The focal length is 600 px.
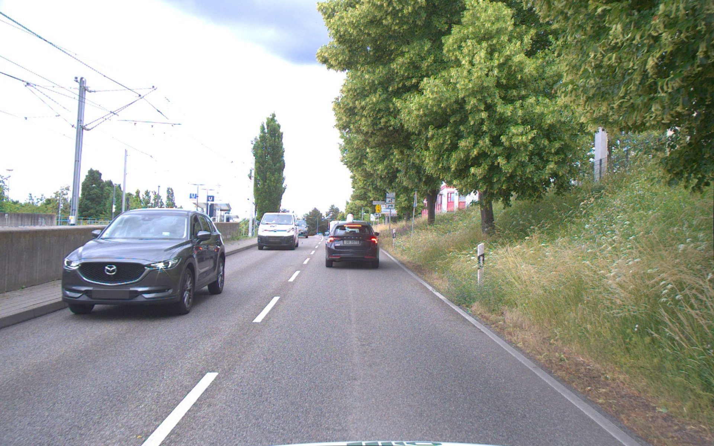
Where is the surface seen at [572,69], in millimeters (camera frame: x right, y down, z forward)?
(2829, -1924, 8100)

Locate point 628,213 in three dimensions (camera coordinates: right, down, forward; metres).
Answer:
(5.54, -0.11, 12.51)

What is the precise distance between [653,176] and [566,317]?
7.03ft

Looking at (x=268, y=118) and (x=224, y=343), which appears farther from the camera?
(x=268, y=118)

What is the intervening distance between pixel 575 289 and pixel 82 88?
83.4 feet

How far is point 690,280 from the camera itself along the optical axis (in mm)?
6863

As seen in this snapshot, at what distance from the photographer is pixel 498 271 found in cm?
1097

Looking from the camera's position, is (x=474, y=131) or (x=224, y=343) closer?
(x=224, y=343)

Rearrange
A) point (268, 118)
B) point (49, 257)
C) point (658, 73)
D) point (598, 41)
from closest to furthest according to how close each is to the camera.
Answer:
point (658, 73)
point (598, 41)
point (49, 257)
point (268, 118)

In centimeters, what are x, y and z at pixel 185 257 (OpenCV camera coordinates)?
(-292, 59, 984)

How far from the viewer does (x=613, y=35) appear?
16.7ft

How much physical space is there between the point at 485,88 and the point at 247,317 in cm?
869

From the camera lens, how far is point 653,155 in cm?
702

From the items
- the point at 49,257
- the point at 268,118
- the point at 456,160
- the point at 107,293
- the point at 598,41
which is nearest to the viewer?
the point at 598,41

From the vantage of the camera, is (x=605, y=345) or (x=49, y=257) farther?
(x=49, y=257)

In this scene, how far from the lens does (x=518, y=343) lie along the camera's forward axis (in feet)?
25.2

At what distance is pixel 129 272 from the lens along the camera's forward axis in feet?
31.9

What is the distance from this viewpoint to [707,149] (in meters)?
6.78

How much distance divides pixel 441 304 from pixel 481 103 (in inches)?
227

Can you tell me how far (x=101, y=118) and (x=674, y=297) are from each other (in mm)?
25668

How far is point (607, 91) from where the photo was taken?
231 inches

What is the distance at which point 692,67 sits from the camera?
14.7 ft

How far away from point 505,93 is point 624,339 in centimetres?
995
